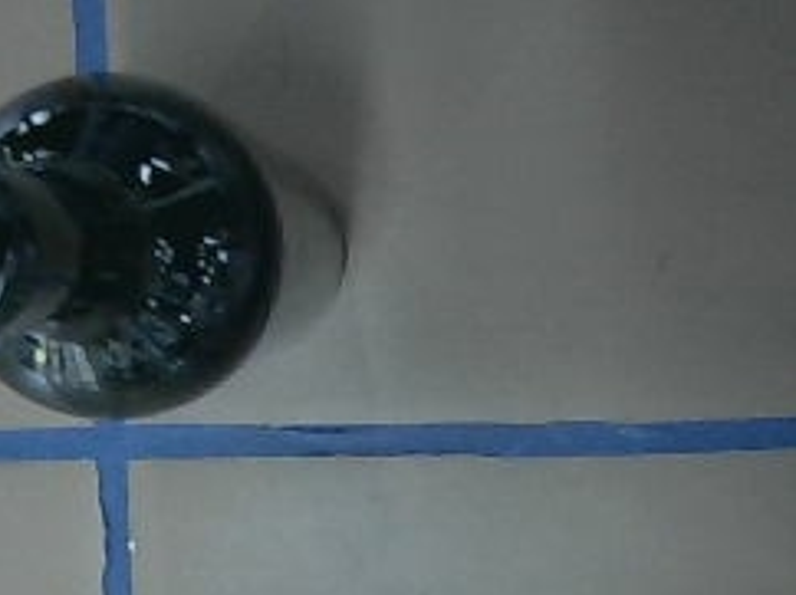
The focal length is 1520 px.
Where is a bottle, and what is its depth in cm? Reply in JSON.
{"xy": [103, 244], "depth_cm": 26.1}
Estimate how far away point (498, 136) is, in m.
0.458
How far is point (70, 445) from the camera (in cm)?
47.4
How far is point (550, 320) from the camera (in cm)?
46.3
